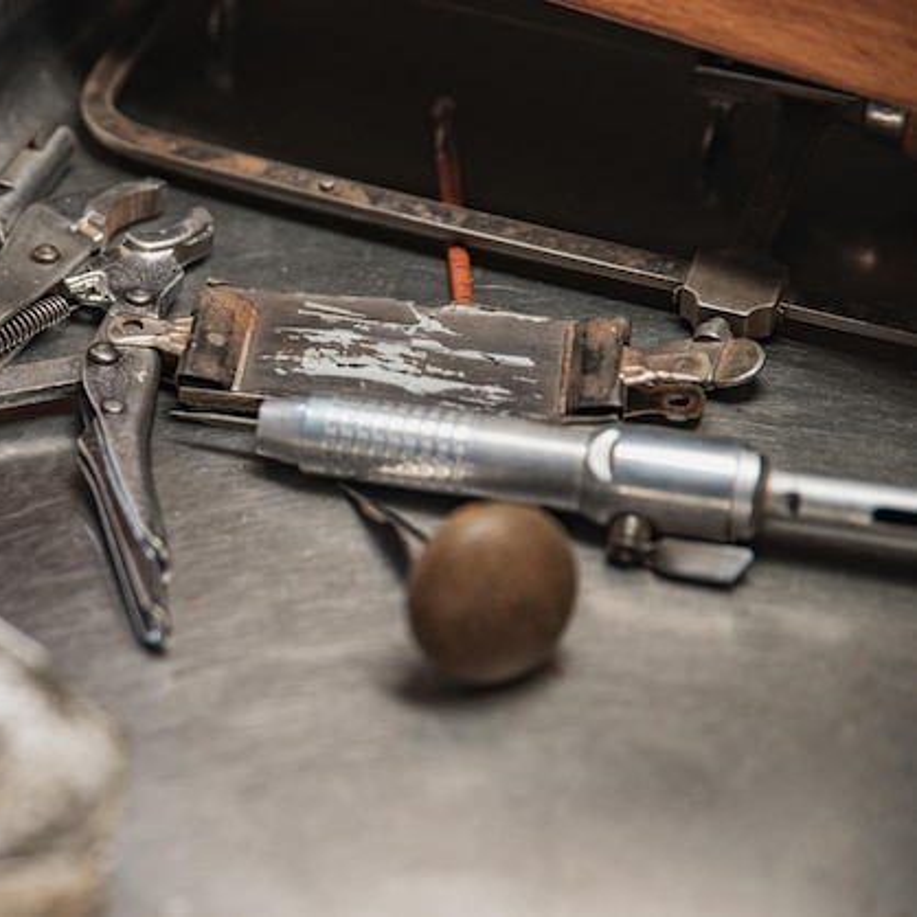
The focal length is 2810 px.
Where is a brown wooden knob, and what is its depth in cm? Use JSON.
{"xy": [492, 593], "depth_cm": 64.3}
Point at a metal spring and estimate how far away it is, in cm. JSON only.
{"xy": [23, 330], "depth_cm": 75.7}
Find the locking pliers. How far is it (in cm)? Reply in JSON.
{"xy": [104, 374], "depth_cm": 73.6}
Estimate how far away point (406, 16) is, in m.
0.914
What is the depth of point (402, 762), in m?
0.659
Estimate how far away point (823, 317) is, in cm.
77.5
